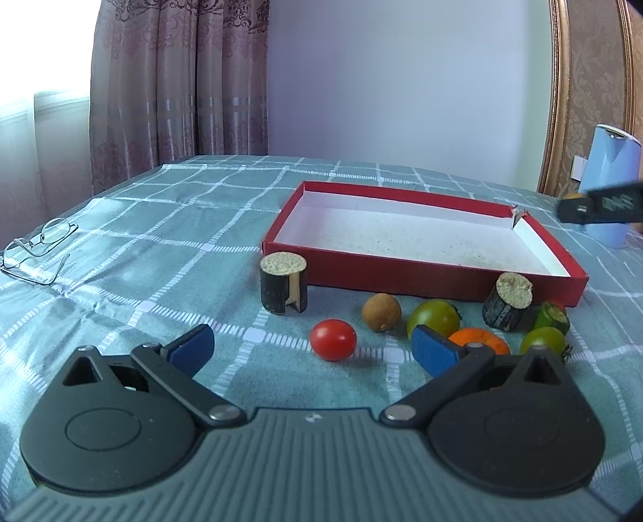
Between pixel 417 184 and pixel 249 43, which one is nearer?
pixel 417 184

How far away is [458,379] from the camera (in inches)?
2.85

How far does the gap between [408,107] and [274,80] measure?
0.627 meters

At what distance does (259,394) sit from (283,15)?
147.6 cm

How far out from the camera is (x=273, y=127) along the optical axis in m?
1.330

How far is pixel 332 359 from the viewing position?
16.9 cm

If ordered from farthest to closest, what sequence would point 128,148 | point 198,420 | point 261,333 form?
point 128,148 → point 261,333 → point 198,420

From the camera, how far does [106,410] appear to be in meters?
0.051

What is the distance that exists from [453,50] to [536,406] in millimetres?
1258

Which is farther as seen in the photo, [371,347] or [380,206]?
[380,206]

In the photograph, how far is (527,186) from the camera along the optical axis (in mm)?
952

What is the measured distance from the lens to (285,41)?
1.107 metres

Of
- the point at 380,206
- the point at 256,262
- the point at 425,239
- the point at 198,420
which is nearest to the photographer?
the point at 198,420

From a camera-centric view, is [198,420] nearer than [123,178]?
Yes

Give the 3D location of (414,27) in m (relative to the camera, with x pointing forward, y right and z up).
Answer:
(0.884, 0.398, 0.899)

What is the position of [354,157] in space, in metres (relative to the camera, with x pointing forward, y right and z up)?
(1.236, 0.175, 0.419)

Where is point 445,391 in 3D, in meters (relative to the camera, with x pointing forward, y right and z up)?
(0.067, 0.034, -0.036)

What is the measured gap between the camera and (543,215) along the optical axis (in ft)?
1.509

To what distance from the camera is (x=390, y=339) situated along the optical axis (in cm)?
19.0

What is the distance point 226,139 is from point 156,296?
1151 millimetres

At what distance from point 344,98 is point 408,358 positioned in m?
1.208

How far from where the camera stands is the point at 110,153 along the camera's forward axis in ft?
2.342

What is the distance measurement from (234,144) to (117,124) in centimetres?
58.1
